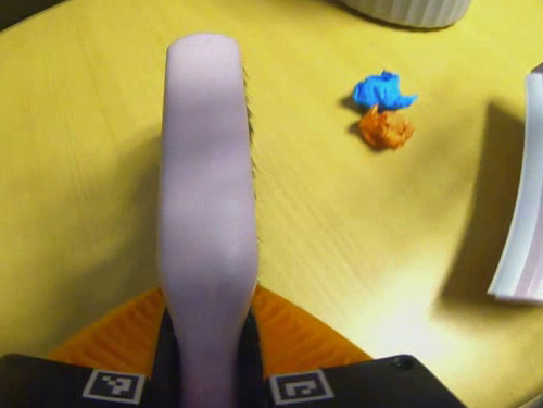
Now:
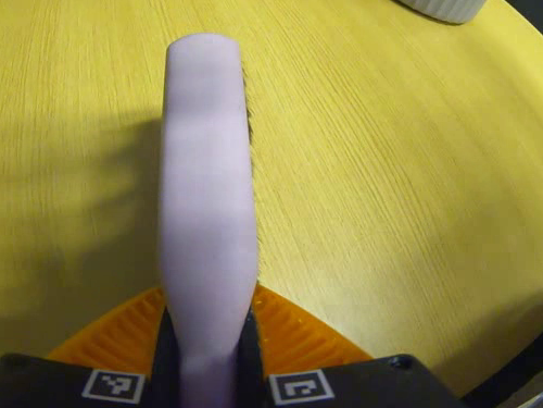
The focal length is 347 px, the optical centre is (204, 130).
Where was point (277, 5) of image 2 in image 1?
hidden
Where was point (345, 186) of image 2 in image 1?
hidden
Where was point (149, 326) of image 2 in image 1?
on the gripper
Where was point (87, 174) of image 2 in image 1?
hidden
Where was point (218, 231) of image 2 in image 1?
moved
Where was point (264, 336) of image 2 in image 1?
on the gripper
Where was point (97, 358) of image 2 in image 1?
on the gripper
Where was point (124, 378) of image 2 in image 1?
on the gripper
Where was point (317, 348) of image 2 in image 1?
on the gripper
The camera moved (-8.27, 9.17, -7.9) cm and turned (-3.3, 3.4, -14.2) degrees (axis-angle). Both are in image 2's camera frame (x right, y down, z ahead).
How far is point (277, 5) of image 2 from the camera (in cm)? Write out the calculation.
In image 1: hidden, so can't triangulate
Depth ≈ 36.5 cm
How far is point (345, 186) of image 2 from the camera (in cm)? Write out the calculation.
In image 1: hidden, so can't triangulate
Depth ≈ 23.7 cm
